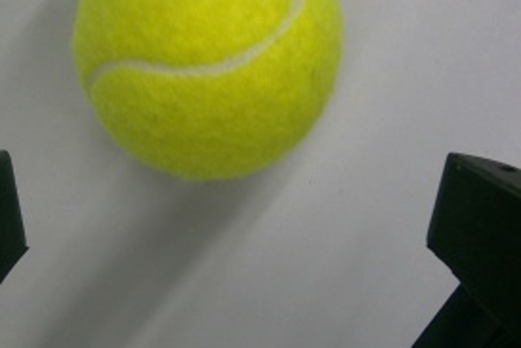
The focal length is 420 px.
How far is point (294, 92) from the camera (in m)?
0.087
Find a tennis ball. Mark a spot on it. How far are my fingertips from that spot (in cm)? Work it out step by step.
Where the fingertips would meet: at (226, 173), depth ≈ 10.8 cm
Tennis ball: at (207, 43), depth ≈ 7.7 cm
Ahead = object depth − fingertip depth = 7.7 − 10.8 = -3.1 cm
Right of the fingertips ≈ -0.5 cm
Down from the fingertips ≈ -2.3 cm
Straight-line distance = √(ahead² + right² + down²) = √((-3.1)² + (-0.5)² + (-2.3)²) = 3.9 cm
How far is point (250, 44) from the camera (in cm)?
7.8
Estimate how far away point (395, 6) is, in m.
0.150
